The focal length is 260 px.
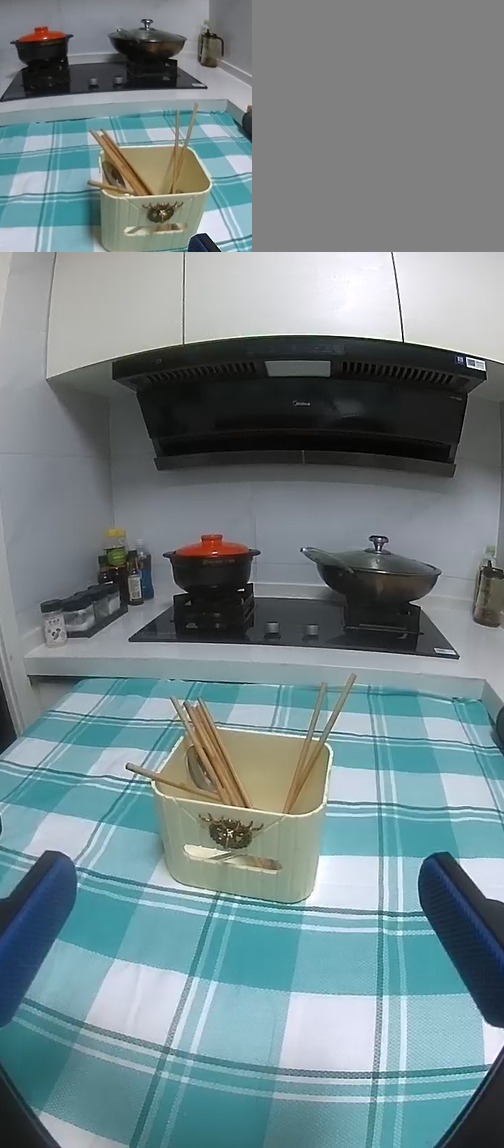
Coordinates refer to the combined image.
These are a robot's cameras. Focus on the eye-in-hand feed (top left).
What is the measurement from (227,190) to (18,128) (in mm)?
593

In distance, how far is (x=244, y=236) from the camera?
410 millimetres

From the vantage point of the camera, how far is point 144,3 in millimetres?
1212

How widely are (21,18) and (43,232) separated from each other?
1.069 meters

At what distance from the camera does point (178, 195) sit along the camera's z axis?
333mm

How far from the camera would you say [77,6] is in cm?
116.0

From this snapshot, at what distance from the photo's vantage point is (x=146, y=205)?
33.3 cm

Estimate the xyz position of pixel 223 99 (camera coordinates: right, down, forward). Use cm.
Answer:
(33.7, -9.8, 85.6)

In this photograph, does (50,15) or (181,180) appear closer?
(181,180)

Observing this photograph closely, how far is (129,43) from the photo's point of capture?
0.939m

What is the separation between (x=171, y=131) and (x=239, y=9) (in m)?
0.713

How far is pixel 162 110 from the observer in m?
0.830

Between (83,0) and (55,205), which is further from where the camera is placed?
(83,0)

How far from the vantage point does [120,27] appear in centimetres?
124.6

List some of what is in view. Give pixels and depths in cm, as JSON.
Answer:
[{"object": "lidded wok", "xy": [147, 43], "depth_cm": 91.2}, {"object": "cream utensil holder", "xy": [153, 215], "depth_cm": 34.2}, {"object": "orange-lidded pot", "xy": [42, 43], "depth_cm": 88.4}]

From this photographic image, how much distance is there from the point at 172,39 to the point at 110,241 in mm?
785

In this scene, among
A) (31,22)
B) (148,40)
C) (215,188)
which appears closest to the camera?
(215,188)

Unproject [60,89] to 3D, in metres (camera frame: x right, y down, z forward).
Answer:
(-0.224, -0.133, 0.895)
